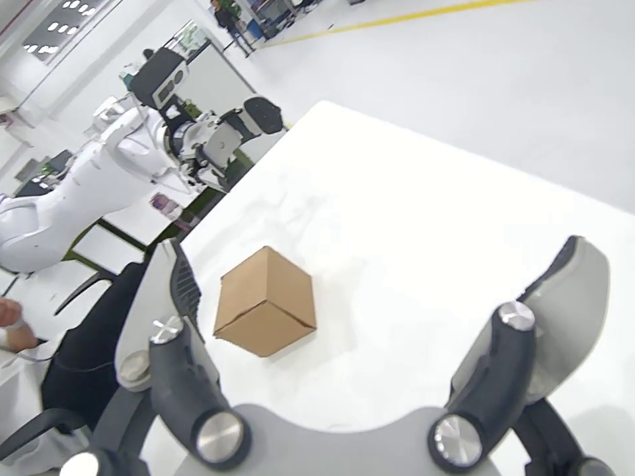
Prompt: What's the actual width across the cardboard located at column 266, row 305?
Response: Something like 12.7 centimetres.

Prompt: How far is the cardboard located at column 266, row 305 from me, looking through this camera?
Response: Somewhere near 32.5 centimetres.

